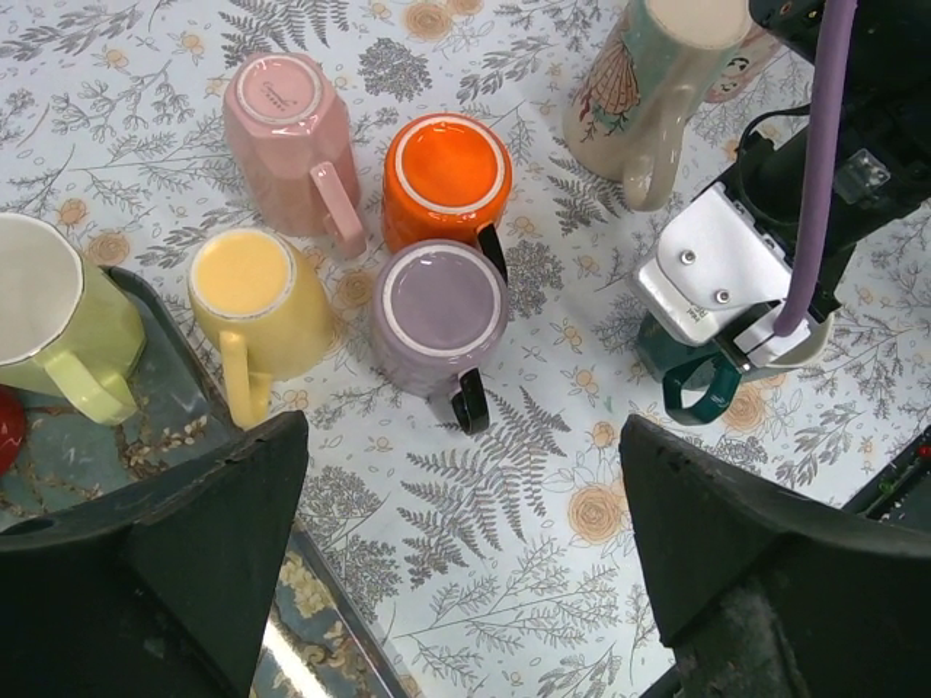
Operator: Counting the orange mug located at 447,163 and the salmon-pink mug located at 285,117, how many lie further left in the image than the salmon-pink mug located at 285,117: none or one?
Robot: None.
Operator: Which edge of the image, right or left, should be trimmed inward to remove the orange mug located at 447,163 while keeping the cream mug located at 259,306?
Robot: Right.
